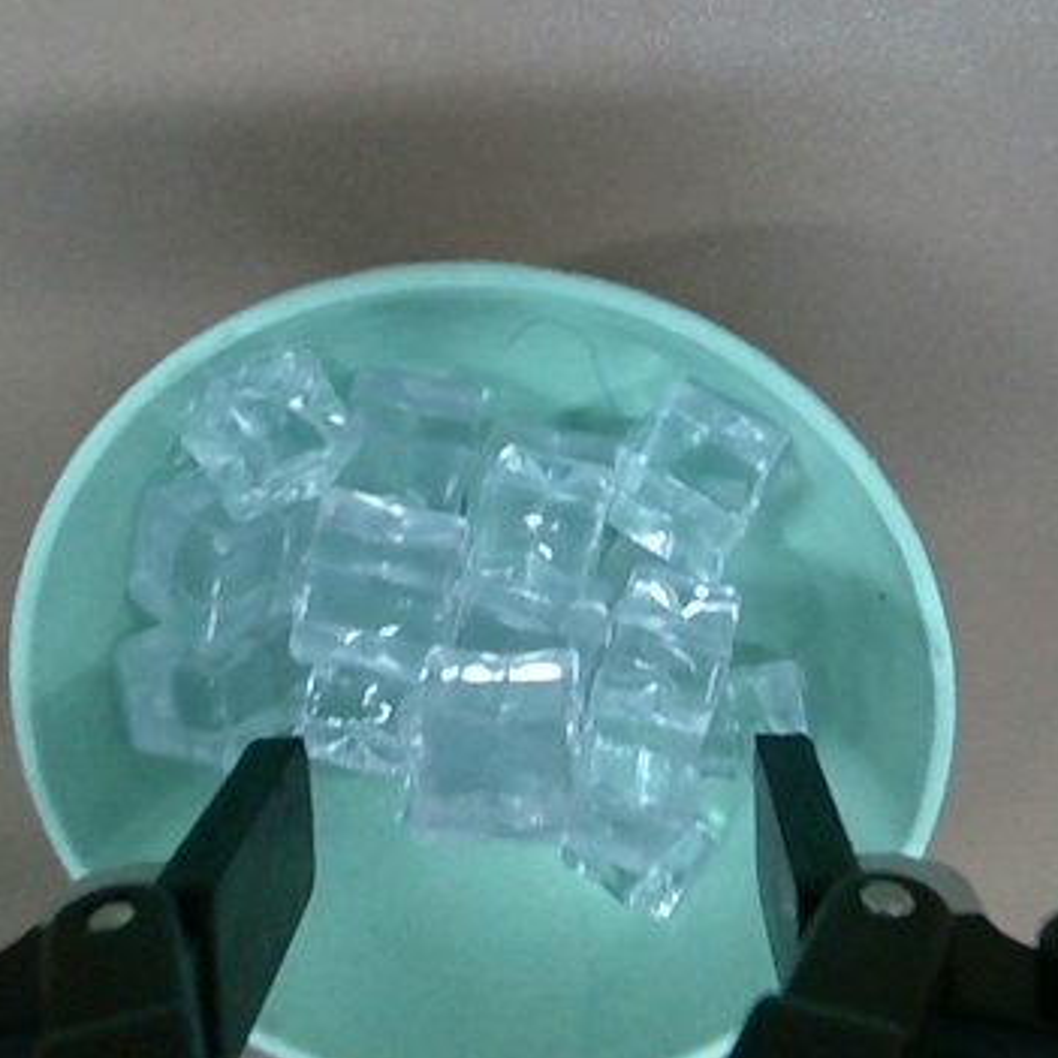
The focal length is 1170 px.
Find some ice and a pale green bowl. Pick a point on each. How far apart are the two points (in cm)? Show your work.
Ice: at (269, 441), depth ≈ 18.4 cm
Pale green bowl: at (450, 963), depth ≈ 19.8 cm
Difference in the image plane ≈ 9.4 cm
Depth difference = 19.8 - 18.4 = 1.4 cm
Straight-line distance = √(difference in the image plane² + depth difference²) = √(9.4² + 1.4²) = 9.5 cm
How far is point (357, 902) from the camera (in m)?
0.20
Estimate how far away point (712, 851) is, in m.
0.20
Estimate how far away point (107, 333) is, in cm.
20.9
